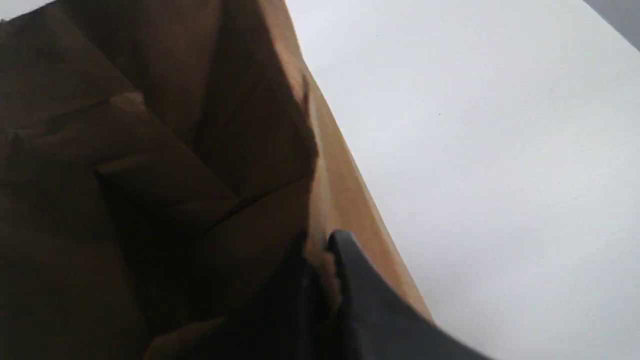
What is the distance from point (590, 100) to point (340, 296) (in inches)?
14.15

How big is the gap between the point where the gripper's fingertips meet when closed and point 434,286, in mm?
234

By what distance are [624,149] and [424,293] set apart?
186mm

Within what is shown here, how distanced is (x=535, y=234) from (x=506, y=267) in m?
0.033

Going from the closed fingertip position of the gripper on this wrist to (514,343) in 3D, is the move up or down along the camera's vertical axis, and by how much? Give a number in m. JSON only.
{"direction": "down", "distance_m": 0.095}

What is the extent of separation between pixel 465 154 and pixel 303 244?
0.954ft

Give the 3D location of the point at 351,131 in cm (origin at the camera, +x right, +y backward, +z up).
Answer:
(2.4, -40.2, 2.1)

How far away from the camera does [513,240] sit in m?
0.333

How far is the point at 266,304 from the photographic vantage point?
79 millimetres

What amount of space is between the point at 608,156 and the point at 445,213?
128 millimetres

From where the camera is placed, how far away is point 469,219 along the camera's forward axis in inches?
13.65

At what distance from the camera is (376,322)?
0.073 m

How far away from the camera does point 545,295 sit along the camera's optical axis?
0.313 m

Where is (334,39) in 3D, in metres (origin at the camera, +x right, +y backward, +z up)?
(0.010, -0.453, 0.115)

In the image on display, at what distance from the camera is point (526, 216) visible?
1.112ft

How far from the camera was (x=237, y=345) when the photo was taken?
6.4cm

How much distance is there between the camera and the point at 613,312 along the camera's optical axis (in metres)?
0.300

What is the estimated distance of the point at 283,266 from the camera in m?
0.095

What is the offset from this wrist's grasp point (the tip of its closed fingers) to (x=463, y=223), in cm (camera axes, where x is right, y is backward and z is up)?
(10.6, -22.5, -2.2)

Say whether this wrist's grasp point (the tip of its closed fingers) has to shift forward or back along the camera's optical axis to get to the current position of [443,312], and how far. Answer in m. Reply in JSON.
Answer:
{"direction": "forward", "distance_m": 0.201}

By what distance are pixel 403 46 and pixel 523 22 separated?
108 millimetres

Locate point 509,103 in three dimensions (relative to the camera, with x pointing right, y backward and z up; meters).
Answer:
(0.155, -0.382, 0.043)
